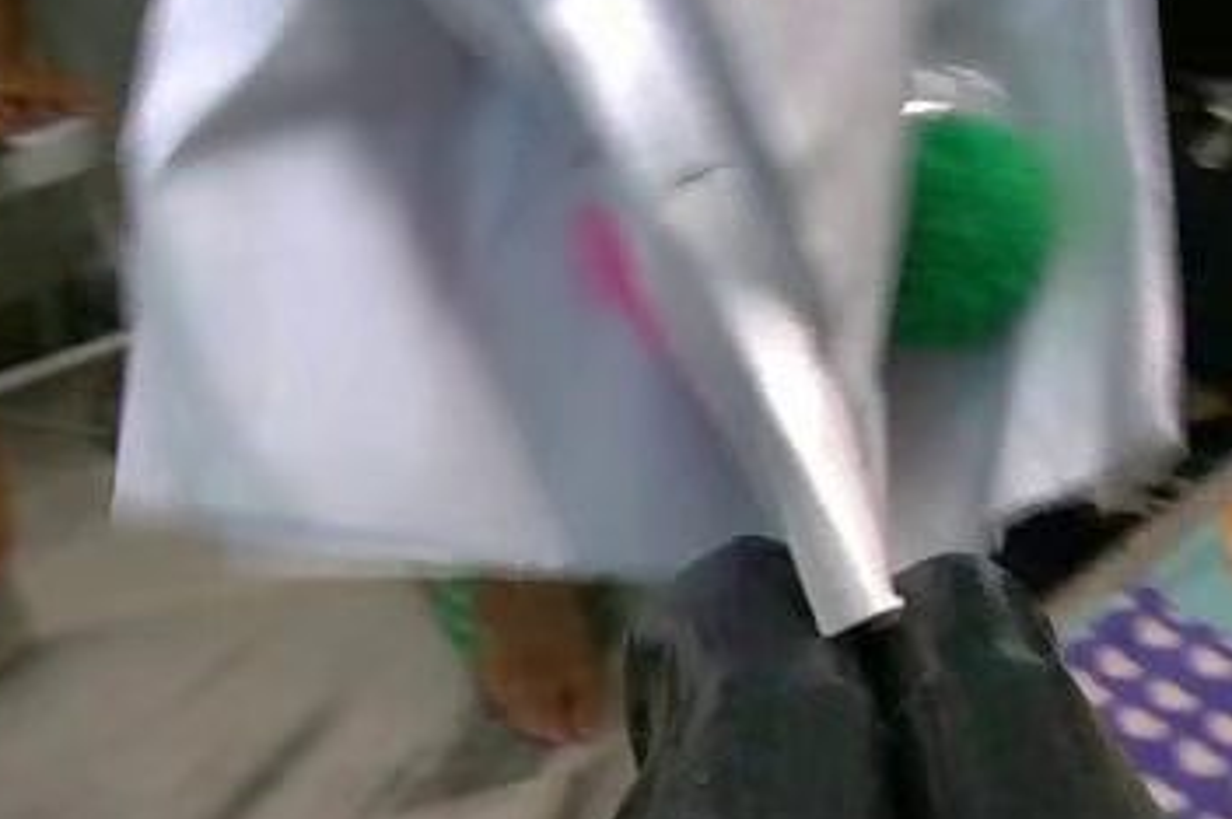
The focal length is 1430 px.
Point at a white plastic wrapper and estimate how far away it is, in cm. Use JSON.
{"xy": [673, 43], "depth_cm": 9.0}
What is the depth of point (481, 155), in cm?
11.5
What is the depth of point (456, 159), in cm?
11.6
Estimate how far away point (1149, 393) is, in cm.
11.7
